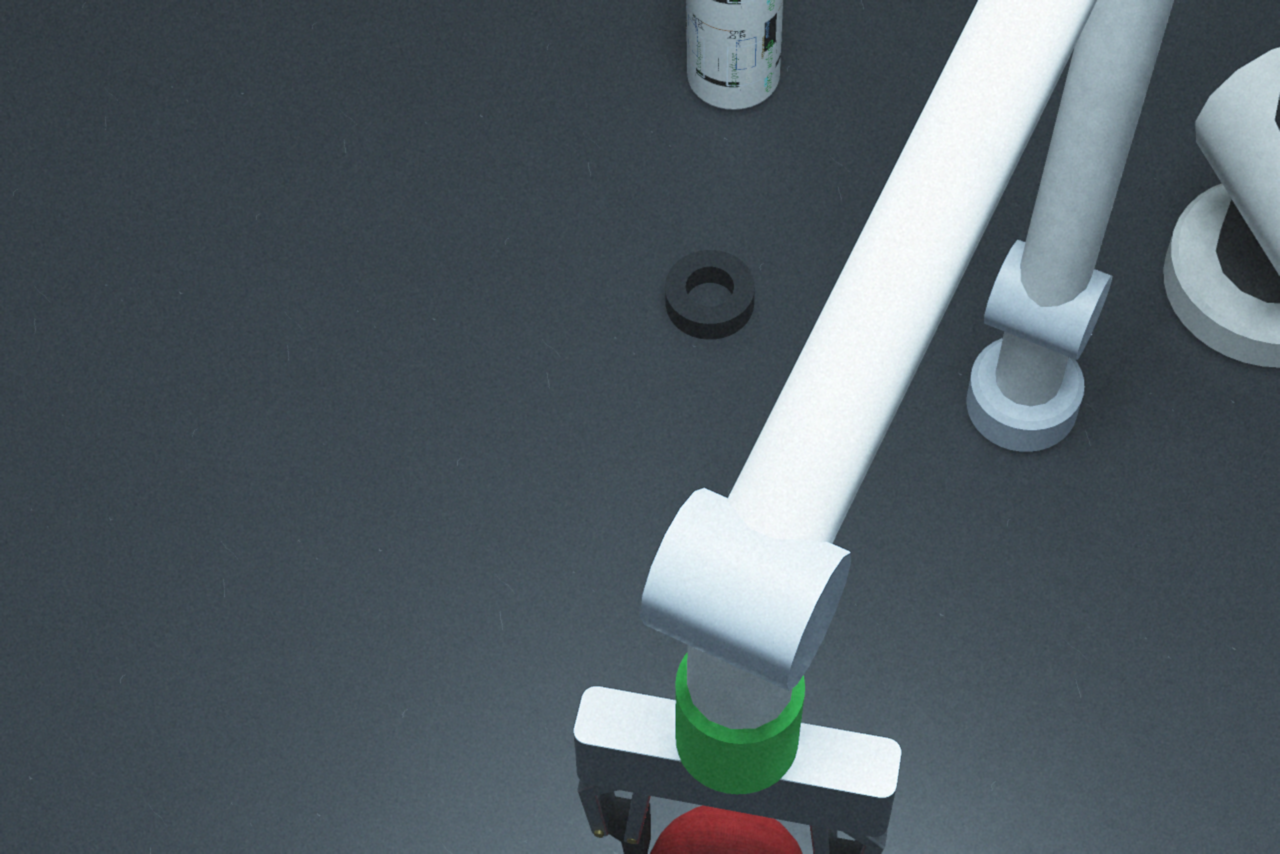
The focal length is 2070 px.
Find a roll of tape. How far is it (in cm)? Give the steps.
Position in the image: (709, 316)
Edges: (665, 295), (754, 295)
Apparent size = 754 - 665 = 89 px
Real size ≈ 5.9 cm
Depth = focal length · real size / apparent size = 2070 · 5.9 / 89 = 137.2 cm
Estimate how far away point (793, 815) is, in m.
0.859
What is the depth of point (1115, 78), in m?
1.047
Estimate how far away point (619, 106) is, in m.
1.468
